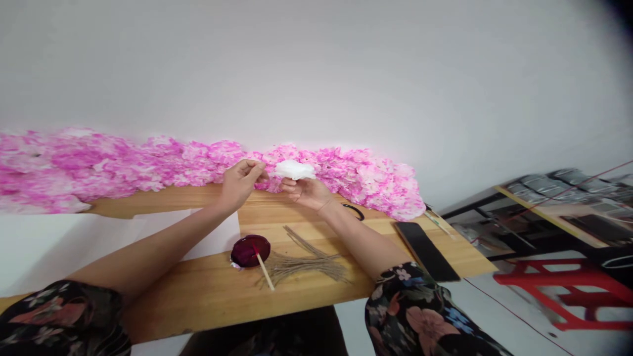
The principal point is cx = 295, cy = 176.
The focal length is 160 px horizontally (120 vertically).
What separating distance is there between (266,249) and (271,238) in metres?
0.052

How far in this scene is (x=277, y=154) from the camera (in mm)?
399

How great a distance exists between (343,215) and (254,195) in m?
0.232

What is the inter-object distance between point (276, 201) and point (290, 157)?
0.158 m

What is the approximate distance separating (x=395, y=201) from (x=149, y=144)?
620 millimetres

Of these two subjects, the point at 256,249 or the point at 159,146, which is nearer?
the point at 256,249

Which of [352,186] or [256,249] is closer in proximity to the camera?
[256,249]

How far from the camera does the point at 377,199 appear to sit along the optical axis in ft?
1.438

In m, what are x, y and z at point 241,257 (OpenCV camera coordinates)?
(-0.090, 0.180, 0.261)

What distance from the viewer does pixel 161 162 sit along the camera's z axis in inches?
13.45

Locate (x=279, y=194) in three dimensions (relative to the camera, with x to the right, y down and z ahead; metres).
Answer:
(-0.044, 0.062, 0.430)

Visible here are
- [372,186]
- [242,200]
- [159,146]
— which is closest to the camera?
[242,200]

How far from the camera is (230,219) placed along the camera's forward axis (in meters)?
0.346

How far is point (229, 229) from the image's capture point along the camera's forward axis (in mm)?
325

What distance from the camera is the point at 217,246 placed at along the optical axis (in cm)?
29.5

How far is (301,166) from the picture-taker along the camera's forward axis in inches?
10.67

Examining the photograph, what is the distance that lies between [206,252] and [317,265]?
0.207m

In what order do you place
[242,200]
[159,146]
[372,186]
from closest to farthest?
[242,200]
[159,146]
[372,186]

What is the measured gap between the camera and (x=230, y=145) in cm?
36.3

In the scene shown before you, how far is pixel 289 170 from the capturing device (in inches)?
10.36

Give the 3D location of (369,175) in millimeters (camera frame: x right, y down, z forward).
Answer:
(199, -8, 421)

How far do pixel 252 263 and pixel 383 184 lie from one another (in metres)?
0.404
